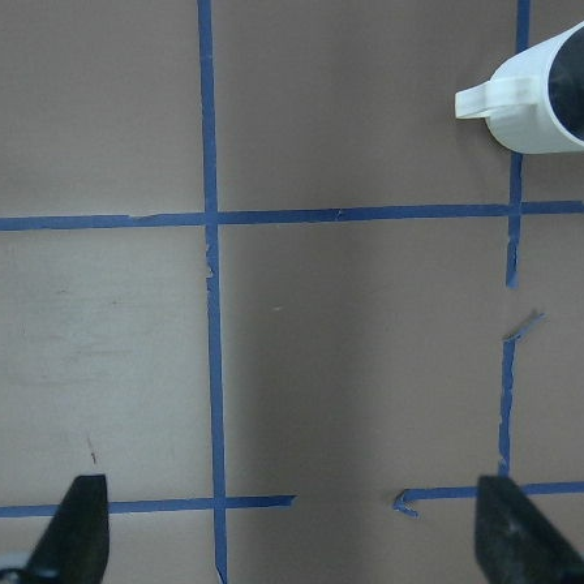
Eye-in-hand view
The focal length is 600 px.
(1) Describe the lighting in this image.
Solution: Dim and soft, with faint shadows.
(2) Is the target, the cup at (576, 86), left or right of where the fingers are?
Solution: right
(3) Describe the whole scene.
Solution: A flat greyish-brown surface is marked with strips of blue tape that form a rough grid, with gaps and peeling ends at the lower right. A white mug with a dark interior lies on its side at the upper right, partly cut off by the image edge. Two dark gripper fingers show at the bottom left and bottom right.
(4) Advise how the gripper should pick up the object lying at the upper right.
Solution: Grasp it gently by the handle or across its outer wall, since it is lying on its side and could roll.
